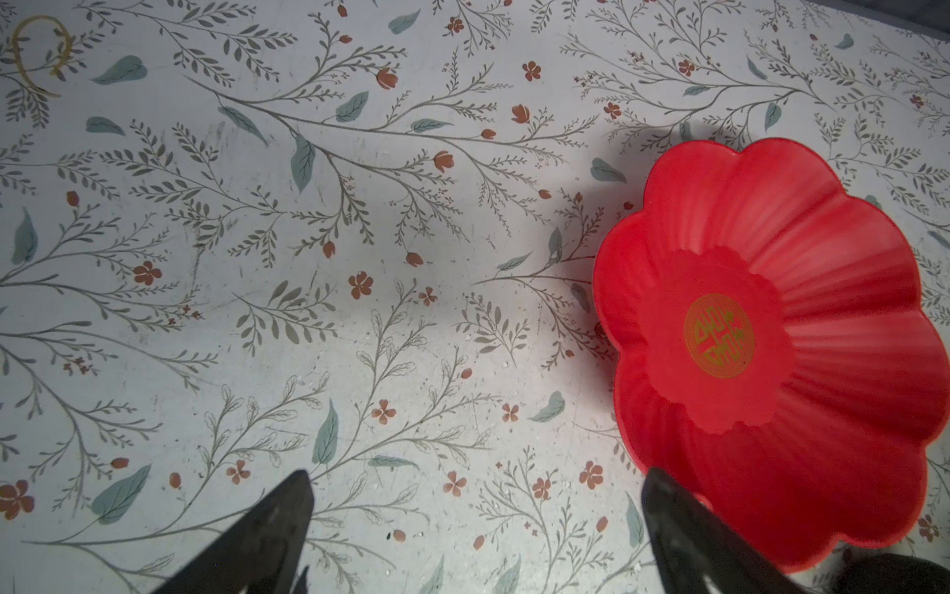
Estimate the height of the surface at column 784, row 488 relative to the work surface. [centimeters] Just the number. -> 2.8
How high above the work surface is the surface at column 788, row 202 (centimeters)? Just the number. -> 3.1
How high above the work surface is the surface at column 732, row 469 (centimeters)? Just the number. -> 1.7
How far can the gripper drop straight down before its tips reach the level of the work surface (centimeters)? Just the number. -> 12.8
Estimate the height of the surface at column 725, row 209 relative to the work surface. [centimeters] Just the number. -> 1.9
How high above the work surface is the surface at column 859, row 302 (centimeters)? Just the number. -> 2.9
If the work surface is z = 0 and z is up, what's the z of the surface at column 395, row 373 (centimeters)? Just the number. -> 0.0
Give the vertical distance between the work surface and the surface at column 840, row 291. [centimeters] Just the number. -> 2.3
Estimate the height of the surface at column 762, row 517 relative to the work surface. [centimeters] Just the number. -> 3.7
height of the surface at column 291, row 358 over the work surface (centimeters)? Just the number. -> 0.0
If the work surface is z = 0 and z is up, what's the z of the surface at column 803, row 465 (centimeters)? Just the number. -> 2.1
